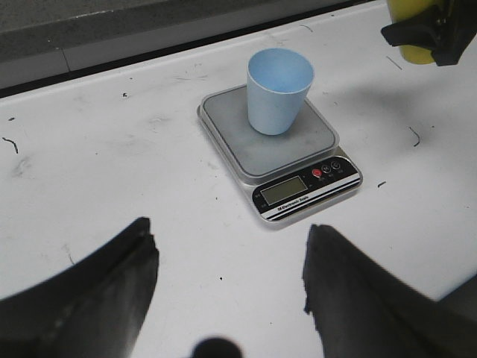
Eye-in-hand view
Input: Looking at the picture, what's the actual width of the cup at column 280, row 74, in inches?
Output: 2.7 inches
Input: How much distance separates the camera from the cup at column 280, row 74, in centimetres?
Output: 44.3 centimetres
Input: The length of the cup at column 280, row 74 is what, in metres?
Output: 0.099 metres
